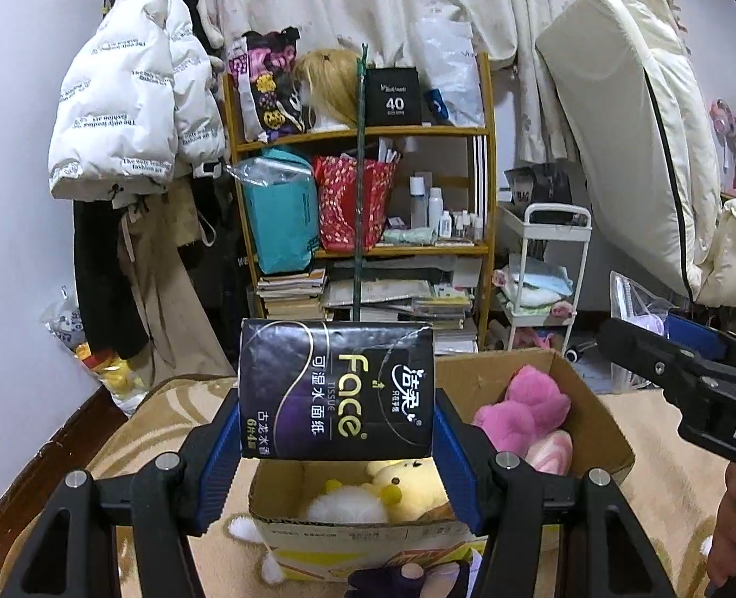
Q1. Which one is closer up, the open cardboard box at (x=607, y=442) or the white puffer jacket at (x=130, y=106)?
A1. The open cardboard box

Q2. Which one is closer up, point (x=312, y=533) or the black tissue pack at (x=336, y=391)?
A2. The black tissue pack at (x=336, y=391)

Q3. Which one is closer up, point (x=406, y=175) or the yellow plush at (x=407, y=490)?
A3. The yellow plush at (x=407, y=490)

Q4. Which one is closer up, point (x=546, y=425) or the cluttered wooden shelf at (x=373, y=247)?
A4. Point (x=546, y=425)

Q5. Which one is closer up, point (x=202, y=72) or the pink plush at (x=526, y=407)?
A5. The pink plush at (x=526, y=407)

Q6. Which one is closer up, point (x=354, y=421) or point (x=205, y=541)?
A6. Point (x=354, y=421)

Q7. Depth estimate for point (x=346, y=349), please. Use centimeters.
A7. 10.7 cm

